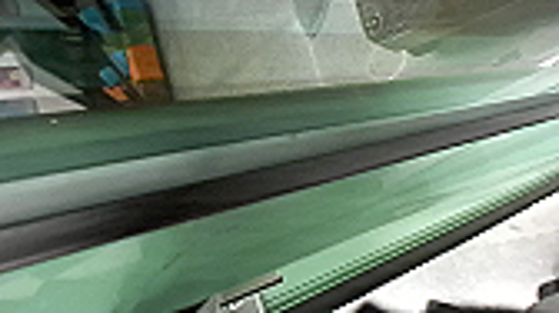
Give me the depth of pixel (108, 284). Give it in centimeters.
18.1cm.
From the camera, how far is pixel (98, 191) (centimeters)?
18.2cm.
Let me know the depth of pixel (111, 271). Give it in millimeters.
180mm.
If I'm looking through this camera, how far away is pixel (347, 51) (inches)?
8.4in.
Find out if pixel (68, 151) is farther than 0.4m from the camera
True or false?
False.
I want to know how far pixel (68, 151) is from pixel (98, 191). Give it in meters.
0.029m.
